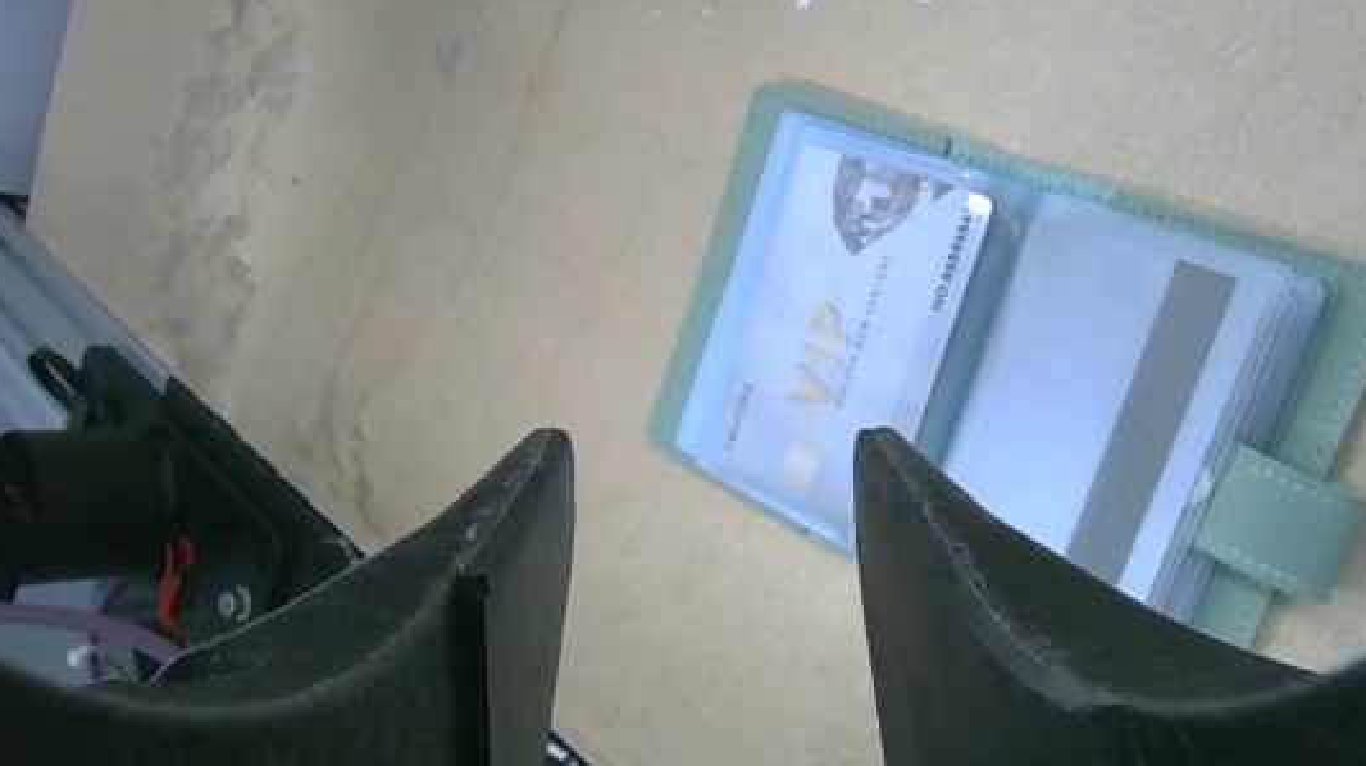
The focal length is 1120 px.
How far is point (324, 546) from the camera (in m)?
0.417
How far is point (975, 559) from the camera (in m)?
0.096
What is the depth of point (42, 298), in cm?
59.2
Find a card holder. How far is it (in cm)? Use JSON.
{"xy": [1280, 521], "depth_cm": 20.4}
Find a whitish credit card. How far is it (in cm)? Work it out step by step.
Pixel: (880, 229)
Opposite edges: (788, 501), (900, 166)
Apparent size = sqrt((900 - 788)^2 + (501 - 166)^2) = 353 px
True size ≈ 8.6 cm
Depth = focal length * true size / apparent size = 1120 * 8.6 / 353 = 27.3 cm
